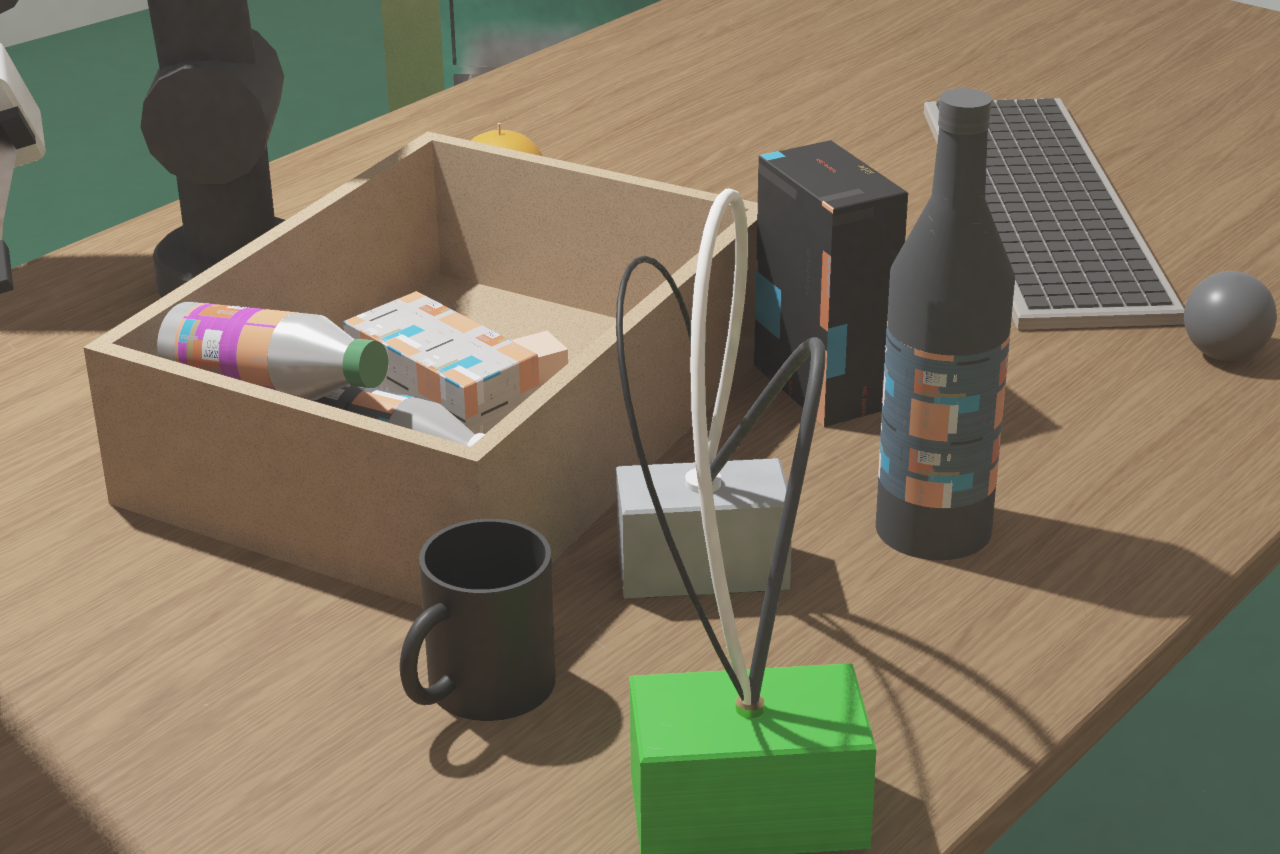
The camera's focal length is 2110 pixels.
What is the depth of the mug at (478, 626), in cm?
122.8
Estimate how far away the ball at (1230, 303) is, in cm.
154.1
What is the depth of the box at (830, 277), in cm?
149.1
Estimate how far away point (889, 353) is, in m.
1.312
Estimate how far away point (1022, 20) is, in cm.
221.2
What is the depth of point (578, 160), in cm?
190.9
